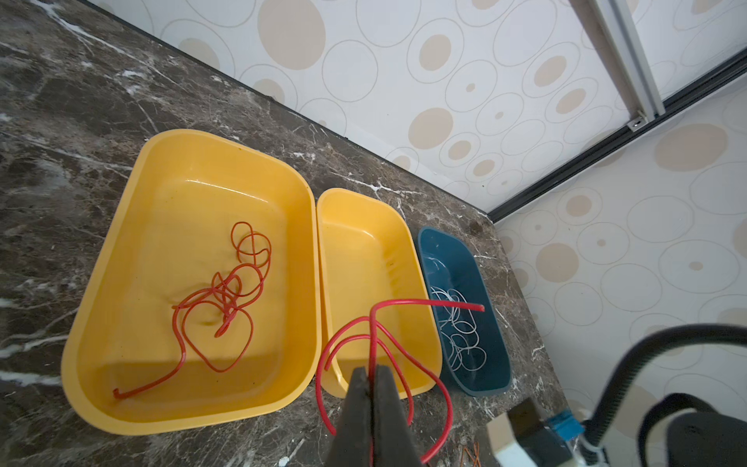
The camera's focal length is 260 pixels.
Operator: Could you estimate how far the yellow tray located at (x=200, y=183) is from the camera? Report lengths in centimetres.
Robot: Around 30.3 centimetres.
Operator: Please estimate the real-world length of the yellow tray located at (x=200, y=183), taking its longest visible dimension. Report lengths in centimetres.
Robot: Around 24.6 centimetres.
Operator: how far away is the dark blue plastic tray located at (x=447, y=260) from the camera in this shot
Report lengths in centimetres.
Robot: Around 52.6 centimetres.
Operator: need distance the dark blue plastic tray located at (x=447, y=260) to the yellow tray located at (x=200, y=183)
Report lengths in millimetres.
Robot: Around 430 millimetres.
